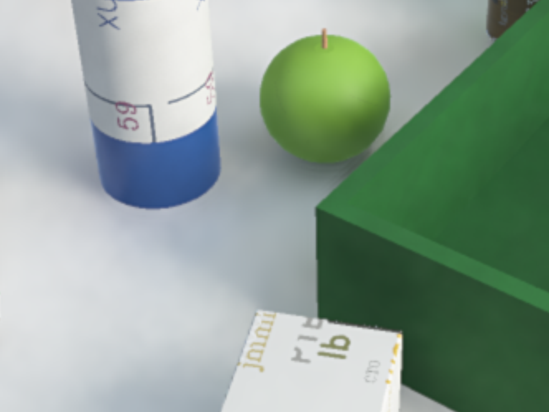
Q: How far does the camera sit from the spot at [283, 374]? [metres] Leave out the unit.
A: 0.432
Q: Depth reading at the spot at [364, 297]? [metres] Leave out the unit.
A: 0.482
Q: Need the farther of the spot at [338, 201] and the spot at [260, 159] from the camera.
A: spot at [260, 159]
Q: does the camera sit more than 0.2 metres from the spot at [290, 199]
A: Yes.
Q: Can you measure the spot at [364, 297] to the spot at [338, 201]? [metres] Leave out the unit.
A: 0.041
